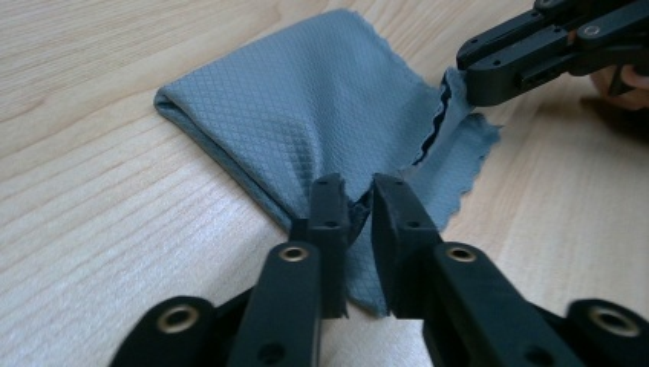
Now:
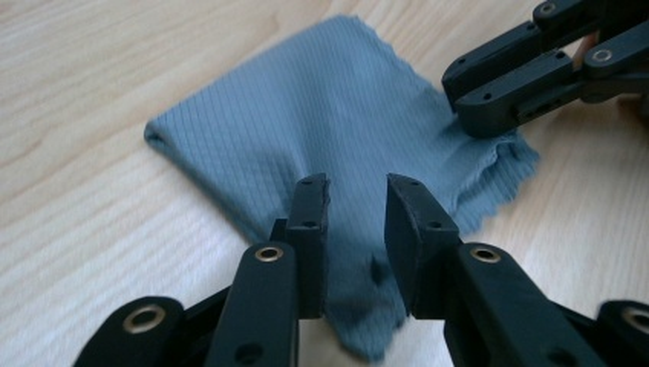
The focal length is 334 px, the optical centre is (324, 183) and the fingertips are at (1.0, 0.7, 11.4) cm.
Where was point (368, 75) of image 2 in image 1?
[367, 65]
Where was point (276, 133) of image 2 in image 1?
[290, 104]
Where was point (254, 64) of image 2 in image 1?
[266, 42]
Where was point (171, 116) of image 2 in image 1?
[185, 83]
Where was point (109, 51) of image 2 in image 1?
[112, 22]
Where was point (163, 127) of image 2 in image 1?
[177, 92]
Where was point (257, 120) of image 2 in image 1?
[272, 91]
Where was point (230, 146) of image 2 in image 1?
[246, 113]
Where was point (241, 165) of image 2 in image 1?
[256, 131]
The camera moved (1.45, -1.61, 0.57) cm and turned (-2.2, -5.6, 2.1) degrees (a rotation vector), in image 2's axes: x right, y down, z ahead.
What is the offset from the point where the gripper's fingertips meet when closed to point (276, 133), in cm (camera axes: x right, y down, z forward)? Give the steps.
In image 1: (290, 104)
Lens distortion: small
With the camera's turn undone = (290, 104) rotated by (2.2, 5.6, -2.1) degrees = (319, 92)
Shift in x = 319 - 276 = 43 px
Pixels from centre = 319 - 324 = -5 px
Depth = (focal length * move right - pixels from centre * move ahead) / shift = (334 * 1.45 - (-5) * 0.57) / 43 = (484.3 - (-2.85)) / 43 = 487.15 / 43 = 11.3 cm
Right of the camera = (x - centre x) * depth / focal length = (276 - 324) * 11.3 / 334 = -1.6 cm
Down from the camera = (y - centre y) * depth / focal length = (133 - 183) * 11.3 / 334 = -1.7 cm
Offset = (right, down, depth) - fingertips = (-1.6, -1.7, 11.3) - (1.0, 0.7, 11.4) = (-2.6, -2.4, -0.1) cm
If I closed now, would that point be between the fingertips? no
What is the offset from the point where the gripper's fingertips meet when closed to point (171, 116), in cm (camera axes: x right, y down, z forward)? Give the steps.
In image 1: (185, 83)
Lens distortion: small
With the camera's turn undone = (185, 83) rotated by (2.2, 5.6, -2.1) degrees = (217, 77)
Shift in x = 217 - 171 = 46 px
Pixels from centre = 217 - 324 = -107 px
Depth = (focal length * move right - pixels from centre * move ahead) / shift = (334 * 1.45 - (-107) * 0.57) / 46 = (484.3 - (-60.99)) / 46 = 545.29 / 46 = 11.9 cm
Right of the camera = (x - centre x) * depth / focal length = (171 - 324) * 11.9 / 334 = -5.5 cm
Down from the camera = (y - centre y) * depth / focal length = (116 - 183) * 11.9 / 334 = -2.4 cm
Offset = (right, down, depth) - fingertips = (-5.5, -2.4, 11.9) - (1.0, 0.7, 11.4) = (-6.5, -3.1, 0.5) cm
If I closed now, would that point be between the fingertips? no
